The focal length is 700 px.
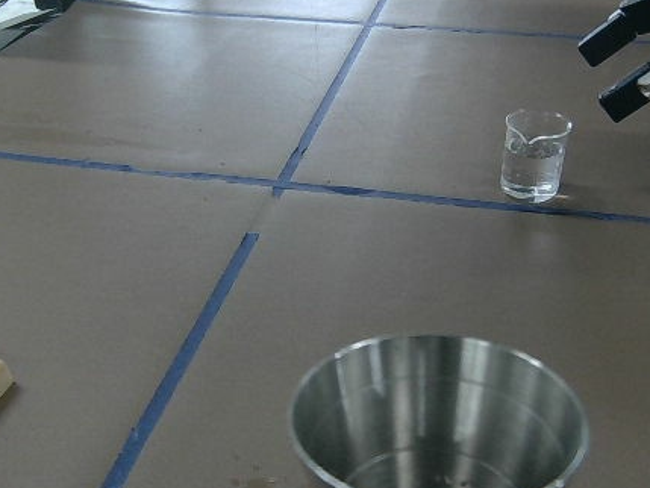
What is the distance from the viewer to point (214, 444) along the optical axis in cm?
36.8

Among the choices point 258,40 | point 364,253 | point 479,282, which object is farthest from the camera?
point 258,40

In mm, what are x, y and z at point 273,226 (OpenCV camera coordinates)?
(-38, -13, 533)

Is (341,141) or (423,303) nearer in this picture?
(423,303)

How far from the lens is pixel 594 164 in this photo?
1.952 feet

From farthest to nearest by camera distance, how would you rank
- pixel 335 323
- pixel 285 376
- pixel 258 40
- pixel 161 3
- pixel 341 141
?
pixel 161 3
pixel 258 40
pixel 341 141
pixel 335 323
pixel 285 376

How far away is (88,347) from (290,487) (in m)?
0.162

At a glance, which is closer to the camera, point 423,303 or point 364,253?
point 423,303

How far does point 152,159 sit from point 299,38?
31.9 cm

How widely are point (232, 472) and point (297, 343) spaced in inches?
3.80

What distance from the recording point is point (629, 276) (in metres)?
0.468

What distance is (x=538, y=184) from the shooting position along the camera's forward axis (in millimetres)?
541

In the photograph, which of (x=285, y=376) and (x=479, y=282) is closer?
(x=285, y=376)

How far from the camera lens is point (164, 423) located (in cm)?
38.1

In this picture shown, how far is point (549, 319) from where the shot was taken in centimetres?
43.7

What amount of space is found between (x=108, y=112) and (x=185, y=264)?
0.272 metres

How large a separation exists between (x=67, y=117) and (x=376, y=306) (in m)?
0.404

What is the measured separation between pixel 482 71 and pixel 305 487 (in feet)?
1.812

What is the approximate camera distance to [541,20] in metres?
0.895

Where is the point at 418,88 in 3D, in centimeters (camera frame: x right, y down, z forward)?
(9.8, -16.2, 73.2)

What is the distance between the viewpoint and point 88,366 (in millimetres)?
420

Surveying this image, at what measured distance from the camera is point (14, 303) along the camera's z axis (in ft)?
1.537

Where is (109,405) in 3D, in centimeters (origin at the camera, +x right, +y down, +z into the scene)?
(-11.8, 8.9, 39.4)
